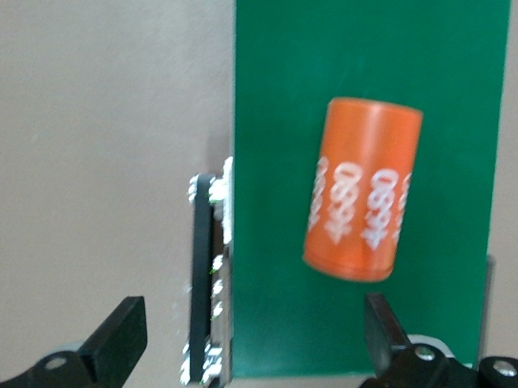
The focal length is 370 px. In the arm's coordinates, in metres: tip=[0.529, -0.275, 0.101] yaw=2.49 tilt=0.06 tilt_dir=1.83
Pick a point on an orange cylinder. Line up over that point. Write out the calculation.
Orange cylinder: pixel (369, 139)
Spot straight below the gripper: (258, 265)
Offset right in the image ≈ 0.056 m
Offset up in the image ≈ 0.070 m
Image right, in the arm's axes = (cos(yaw), sin(yaw)) = (cos(2.49), sin(2.49)) = (-0.795, 0.606)
Image up, in the arm's axes = (-sin(yaw), cos(yaw)) = (-0.606, -0.795)
Move = offset right × image right + offset up × image up = 0.056 × (-0.795, 0.606) + 0.070 × (-0.606, -0.795) = (-0.087, -0.022) m
Goal = tip + move = (0.529, -0.275) + (-0.087, -0.022) = (0.442, -0.297) m
Distance to move = √((-0.087)² + (-0.022)²) = 0.090 m
Lined up before the move (within 0.02 m)? 0.090 ≥ 0.02, so no
